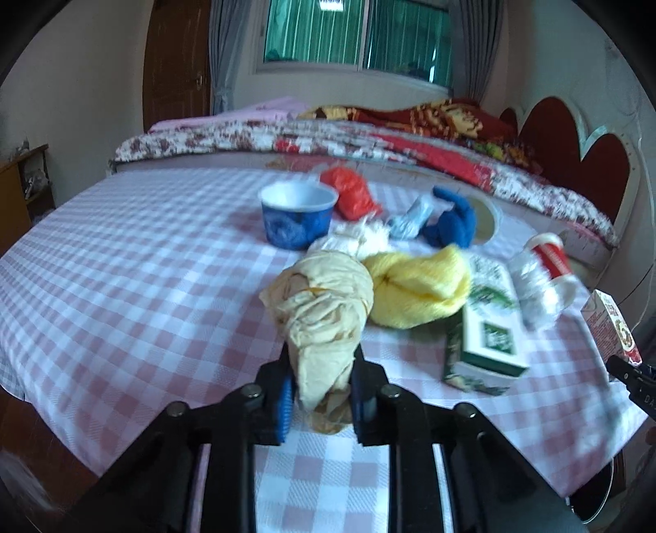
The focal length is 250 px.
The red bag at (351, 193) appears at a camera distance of 11.8 in.
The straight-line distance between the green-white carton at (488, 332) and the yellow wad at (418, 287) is 2.3 in.
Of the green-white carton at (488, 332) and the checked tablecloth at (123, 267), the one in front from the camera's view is the green-white carton.
